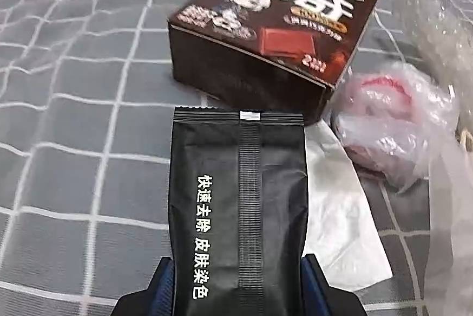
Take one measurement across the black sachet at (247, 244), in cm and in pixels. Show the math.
Actual size ≈ 5.1 cm
Edges: (170, 243), (303, 246)
Apparent size = √((303 − 170)² + (246 − 243)²) = 133 px
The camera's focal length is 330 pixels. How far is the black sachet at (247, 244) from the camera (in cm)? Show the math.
Depth = focal length × actual size ÷ apparent size = 330 × 5.1 ÷ 133 = 12.7 cm
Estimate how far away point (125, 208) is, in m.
0.144
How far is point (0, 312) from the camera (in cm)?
11.2
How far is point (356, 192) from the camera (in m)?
0.151
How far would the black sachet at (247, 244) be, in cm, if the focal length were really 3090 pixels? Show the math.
Depth = focal length × actual size ÷ apparent size = 3090 × 5.1 ÷ 133 = 118.5 cm
